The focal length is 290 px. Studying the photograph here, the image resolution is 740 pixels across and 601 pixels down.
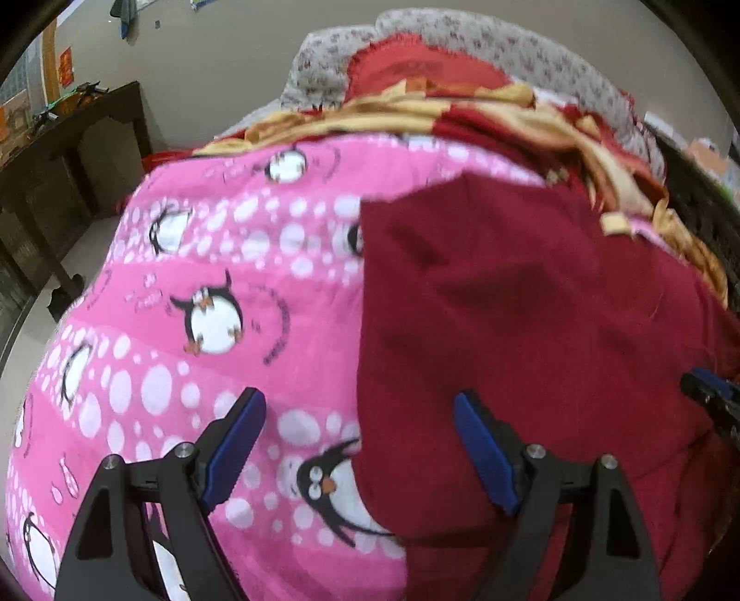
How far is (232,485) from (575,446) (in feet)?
0.465

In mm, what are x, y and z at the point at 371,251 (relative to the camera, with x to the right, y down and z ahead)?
(7, -34, 145)

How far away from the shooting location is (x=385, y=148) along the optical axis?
19.9 cm

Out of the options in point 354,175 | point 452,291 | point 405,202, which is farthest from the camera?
point 354,175

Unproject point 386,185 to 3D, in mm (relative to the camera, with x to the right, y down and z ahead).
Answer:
(20, -89, 178)

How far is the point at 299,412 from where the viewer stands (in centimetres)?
12.3

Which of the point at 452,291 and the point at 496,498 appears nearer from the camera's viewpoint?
the point at 496,498

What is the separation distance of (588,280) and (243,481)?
228 mm

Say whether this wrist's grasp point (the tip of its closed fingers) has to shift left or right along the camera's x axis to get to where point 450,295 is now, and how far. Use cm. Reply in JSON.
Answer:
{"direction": "right", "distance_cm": 4.5}

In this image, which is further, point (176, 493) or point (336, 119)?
point (336, 119)

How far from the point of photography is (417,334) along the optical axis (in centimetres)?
12.3

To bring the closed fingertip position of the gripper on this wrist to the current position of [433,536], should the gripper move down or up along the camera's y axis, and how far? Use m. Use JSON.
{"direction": "down", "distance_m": 0.051}

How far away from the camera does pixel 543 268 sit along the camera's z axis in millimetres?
136

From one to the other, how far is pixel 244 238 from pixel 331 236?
5.8 centimetres

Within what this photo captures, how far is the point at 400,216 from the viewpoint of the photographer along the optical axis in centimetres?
15.3

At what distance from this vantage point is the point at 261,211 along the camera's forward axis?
0.179 metres

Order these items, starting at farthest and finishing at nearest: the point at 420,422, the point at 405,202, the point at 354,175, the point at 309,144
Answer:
the point at 309,144, the point at 354,175, the point at 405,202, the point at 420,422

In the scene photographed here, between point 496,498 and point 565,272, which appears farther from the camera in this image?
point 565,272

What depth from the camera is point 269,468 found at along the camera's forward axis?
109 mm

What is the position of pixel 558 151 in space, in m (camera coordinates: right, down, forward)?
(0.204, -0.167, 0.197)

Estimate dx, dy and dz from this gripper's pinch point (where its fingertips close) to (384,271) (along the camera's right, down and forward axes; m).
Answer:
(0.013, -0.057, 0.008)

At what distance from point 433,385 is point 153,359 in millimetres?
140

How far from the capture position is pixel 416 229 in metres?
0.149

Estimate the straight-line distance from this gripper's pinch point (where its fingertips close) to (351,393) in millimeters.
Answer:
3

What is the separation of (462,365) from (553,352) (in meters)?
0.051

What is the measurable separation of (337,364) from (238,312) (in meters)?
0.061

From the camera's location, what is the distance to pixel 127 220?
21.0 centimetres
